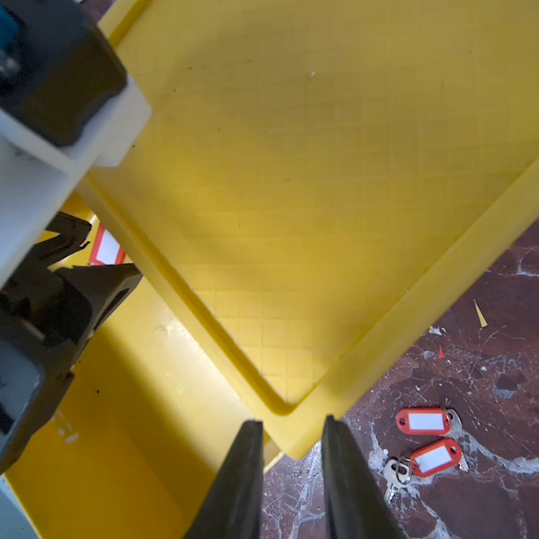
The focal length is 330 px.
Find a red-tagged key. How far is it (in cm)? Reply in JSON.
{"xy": [442, 455], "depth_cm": 31.1}
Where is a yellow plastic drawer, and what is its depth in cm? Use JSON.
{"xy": [386, 95], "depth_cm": 12.5}
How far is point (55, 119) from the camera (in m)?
0.090
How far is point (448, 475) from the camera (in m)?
0.312
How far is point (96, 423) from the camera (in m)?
0.221
